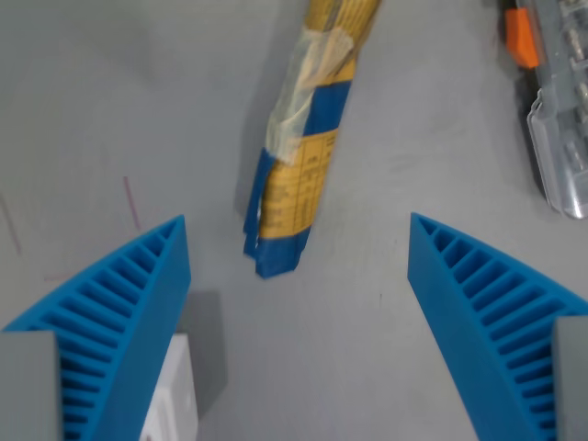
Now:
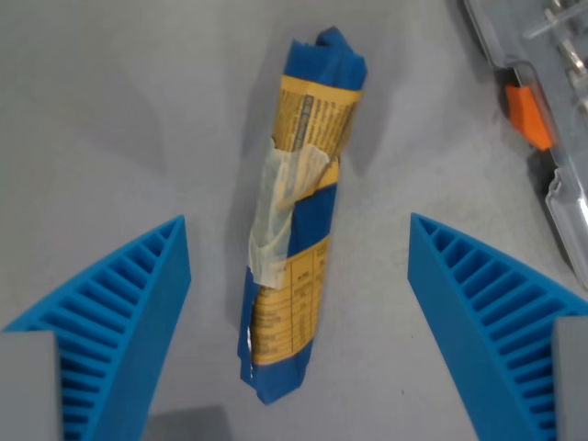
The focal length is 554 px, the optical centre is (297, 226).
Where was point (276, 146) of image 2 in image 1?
[308, 28]
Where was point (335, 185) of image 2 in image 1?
[350, 82]
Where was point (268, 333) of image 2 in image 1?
[276, 208]
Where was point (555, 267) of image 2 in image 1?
[527, 190]
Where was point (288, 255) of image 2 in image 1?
[304, 134]
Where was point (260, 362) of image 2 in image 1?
[265, 235]
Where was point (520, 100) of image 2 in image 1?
[517, 20]
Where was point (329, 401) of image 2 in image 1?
[314, 296]
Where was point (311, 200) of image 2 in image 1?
[329, 90]
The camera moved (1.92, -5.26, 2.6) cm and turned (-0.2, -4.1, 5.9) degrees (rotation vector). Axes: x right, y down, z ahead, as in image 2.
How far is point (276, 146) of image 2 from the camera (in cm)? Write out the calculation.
Same point in image 1: (308, 28)
Lens distortion: small
Without the rotation = (308, 28) rotated by (0.2, 4.1, -5.9) degrees = (327, 23)
Parallax in y = 23 - 146 = -123 px
Pixels from centre = 23 - 226 = -203 px
Depth = (focal length * move down - pixels from centre * move ahead) / parallax = (554 * (-5.26) - (-203) * 2.6) / (-123) = (-2914.04 - (-527.8)) / (-123) = -2386.24 / (-123) = 19.4 cm
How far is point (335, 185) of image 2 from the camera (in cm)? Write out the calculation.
Same point in image 1: (350, 82)
Lens distortion: small
Without the rotation = (350, 82) rotated by (0.2, 4.1, -5.9) degrees = (375, 72)
Parallax in y = 72 - 185 = -113 px
Pixels from centre = 72 - 226 = -154 px
Depth = (focal length * move down - pixels from centre * move ahead) / parallax = (554 * (-5.26) - (-154) * 2.6) / (-113) = (-2914.04 - (-400.4)) / (-113) = -2513.64 / (-113) = 22.2 cm
